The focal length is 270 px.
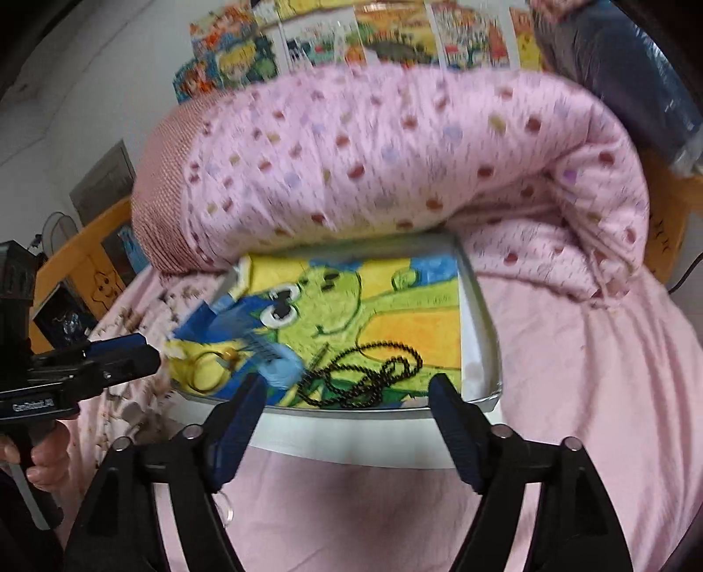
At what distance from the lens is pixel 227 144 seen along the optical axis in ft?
1.130

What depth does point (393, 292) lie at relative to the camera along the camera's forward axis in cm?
33.5

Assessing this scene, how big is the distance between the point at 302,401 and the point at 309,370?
0.038 meters

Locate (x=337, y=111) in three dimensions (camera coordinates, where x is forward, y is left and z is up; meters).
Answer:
(0.277, 0.012, 0.246)

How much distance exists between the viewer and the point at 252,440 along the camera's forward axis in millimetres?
230

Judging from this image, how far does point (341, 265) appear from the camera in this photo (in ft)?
1.306

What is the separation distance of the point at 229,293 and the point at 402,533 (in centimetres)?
38.1

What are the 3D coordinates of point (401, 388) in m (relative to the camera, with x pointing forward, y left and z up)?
(0.236, -0.051, -0.075)

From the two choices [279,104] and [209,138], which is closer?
[279,104]

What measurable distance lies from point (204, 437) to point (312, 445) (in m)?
0.172

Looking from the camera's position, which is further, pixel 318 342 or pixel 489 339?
pixel 318 342

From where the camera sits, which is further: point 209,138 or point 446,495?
point 209,138

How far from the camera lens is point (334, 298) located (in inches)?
13.89

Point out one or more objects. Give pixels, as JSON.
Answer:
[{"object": "pink sheet", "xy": [571, 396]}]

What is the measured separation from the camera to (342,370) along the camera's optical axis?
10.60 inches

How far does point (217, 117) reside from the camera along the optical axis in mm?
360

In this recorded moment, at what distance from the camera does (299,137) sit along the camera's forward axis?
0.951 feet

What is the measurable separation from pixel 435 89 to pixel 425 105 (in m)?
0.042
